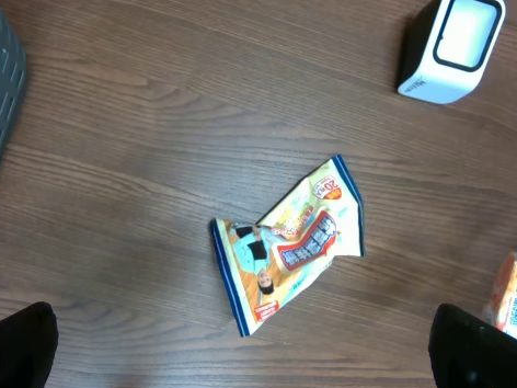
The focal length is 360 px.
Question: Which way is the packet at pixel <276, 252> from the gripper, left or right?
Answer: right

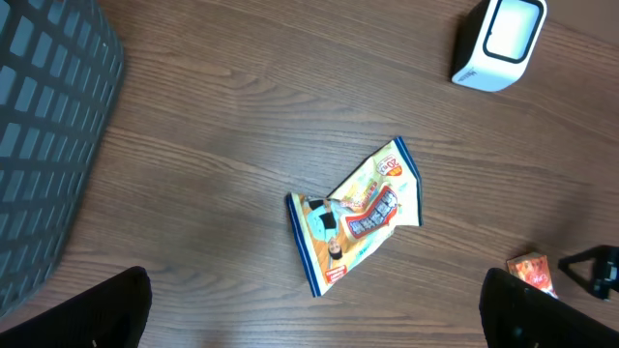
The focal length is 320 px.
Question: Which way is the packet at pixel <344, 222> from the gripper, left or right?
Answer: right

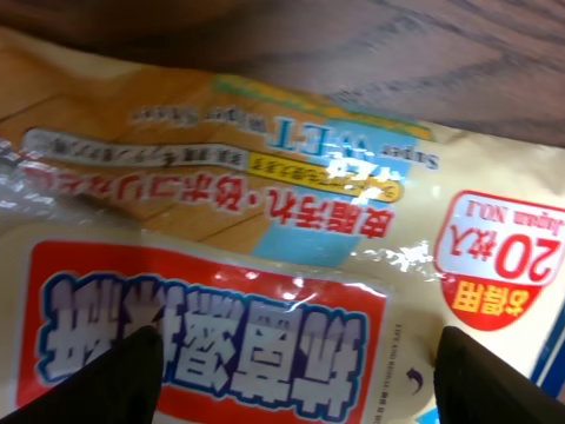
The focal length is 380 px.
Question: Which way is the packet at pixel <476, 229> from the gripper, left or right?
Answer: right

